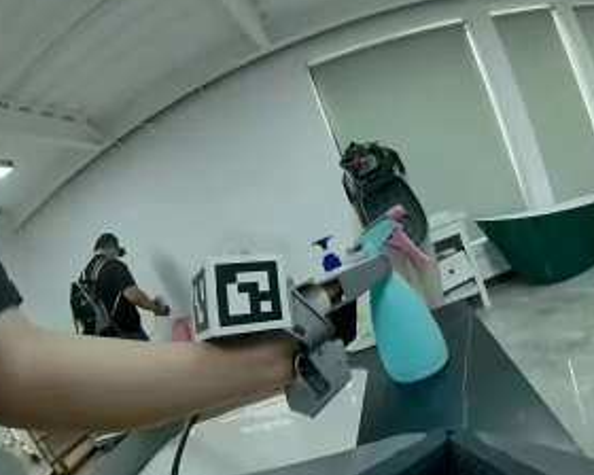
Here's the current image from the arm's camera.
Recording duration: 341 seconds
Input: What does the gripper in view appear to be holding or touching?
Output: A teal spray bottle
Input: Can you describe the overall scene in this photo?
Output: A bare arm reaches across a dark tabletop beside a gripper device carrying a black-and-white marker cube, with a spray bottle close by. Behind it is a bright room with white walls and pale window blinds. A person in a black cap and dark shirt stands in the background on the left.
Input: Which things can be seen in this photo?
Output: Spray bottle, marker cube, arm, person, chair, blue pump top, green tub, white drawer unit
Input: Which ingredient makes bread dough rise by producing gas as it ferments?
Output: Yeast
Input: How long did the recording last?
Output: 341 seconds
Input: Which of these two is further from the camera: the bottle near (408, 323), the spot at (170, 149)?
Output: the spot at (170, 149)
